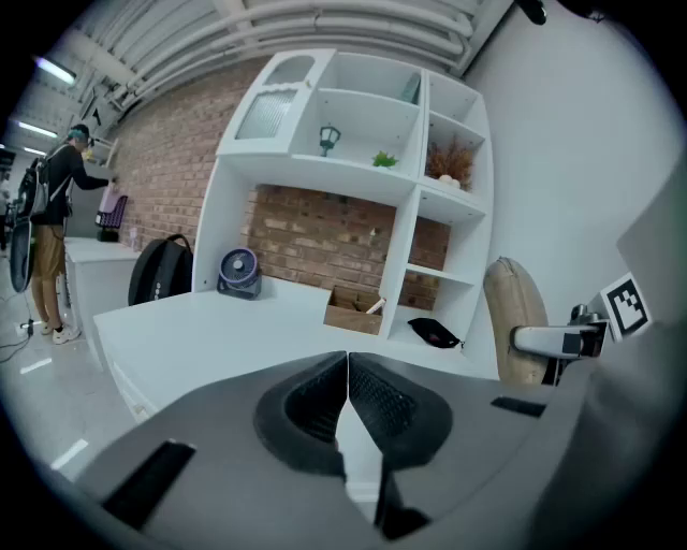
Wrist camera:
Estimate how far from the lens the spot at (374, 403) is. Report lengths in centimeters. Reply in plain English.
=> The spot at (374, 403) is at a depth of 7.5 cm.
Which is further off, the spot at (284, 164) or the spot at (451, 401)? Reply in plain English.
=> As for the spot at (284, 164) and the spot at (451, 401), the farther away is the spot at (284, 164).
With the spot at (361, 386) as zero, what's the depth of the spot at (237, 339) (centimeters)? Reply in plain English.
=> The spot at (237, 339) is more remote from the camera than the spot at (361, 386) by 24.4 cm.
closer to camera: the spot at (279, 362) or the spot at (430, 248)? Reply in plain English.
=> Measured from the camera, the closer of the spot at (279, 362) and the spot at (430, 248) is the spot at (279, 362).
